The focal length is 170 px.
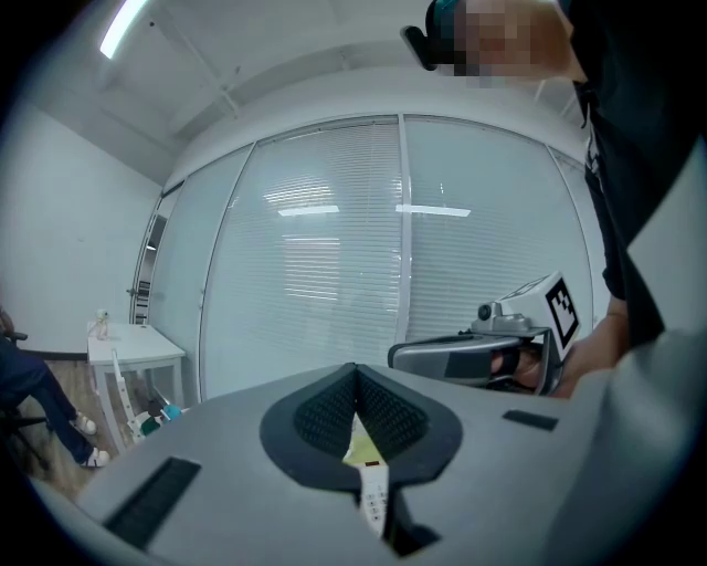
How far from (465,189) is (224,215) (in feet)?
4.631

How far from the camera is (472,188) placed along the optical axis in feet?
2.078

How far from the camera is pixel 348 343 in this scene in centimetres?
64.3

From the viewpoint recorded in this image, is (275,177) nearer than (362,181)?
No

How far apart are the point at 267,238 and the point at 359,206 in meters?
0.496

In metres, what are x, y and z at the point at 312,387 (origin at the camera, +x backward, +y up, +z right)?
(-0.074, -0.053, -0.021)

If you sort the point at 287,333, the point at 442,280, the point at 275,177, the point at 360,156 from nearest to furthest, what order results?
the point at 442,280 < the point at 287,333 < the point at 360,156 < the point at 275,177

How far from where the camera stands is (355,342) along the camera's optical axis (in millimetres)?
639

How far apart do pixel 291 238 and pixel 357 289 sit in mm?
415

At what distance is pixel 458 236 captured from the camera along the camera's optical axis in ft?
2.019

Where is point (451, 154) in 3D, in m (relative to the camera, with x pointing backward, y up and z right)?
(-0.683, 0.680, 0.520)

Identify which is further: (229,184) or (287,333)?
(229,184)

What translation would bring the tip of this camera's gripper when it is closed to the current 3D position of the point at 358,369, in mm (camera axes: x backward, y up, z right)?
(9, -4, -5)

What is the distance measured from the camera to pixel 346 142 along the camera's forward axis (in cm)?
83.4

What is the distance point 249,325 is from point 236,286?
22.4 cm

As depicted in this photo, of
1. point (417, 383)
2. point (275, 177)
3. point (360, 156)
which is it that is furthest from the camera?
point (275, 177)

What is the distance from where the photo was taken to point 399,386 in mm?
76

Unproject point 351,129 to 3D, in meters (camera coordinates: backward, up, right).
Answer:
(-0.850, 0.975, -0.009)

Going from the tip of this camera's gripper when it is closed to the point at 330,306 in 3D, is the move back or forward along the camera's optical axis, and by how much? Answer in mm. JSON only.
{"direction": "forward", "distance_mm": 571}

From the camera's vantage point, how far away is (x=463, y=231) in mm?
614

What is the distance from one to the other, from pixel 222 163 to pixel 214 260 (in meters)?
1.014

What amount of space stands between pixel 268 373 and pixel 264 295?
37.2 cm

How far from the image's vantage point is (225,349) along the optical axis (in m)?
0.748

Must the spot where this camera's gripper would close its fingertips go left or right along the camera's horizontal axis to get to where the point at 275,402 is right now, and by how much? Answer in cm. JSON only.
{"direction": "left", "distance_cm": 4.1}

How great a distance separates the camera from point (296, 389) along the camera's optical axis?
0.071 metres

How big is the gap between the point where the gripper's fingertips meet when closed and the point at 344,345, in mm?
574

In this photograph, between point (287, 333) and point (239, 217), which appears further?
point (239, 217)
